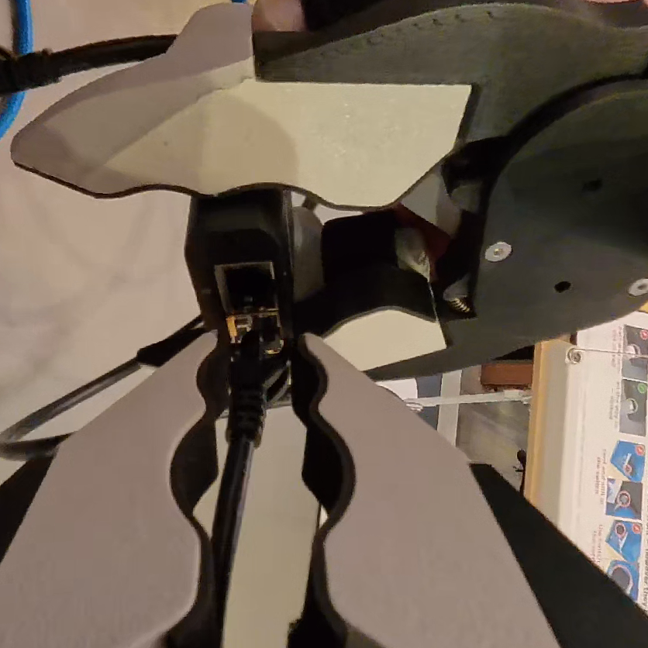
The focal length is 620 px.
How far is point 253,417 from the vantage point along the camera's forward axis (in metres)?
0.141

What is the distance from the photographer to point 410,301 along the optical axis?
17.2 cm

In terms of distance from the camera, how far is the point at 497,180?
13.8cm

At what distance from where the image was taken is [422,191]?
0.555 feet

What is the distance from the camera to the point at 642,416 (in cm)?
48.8
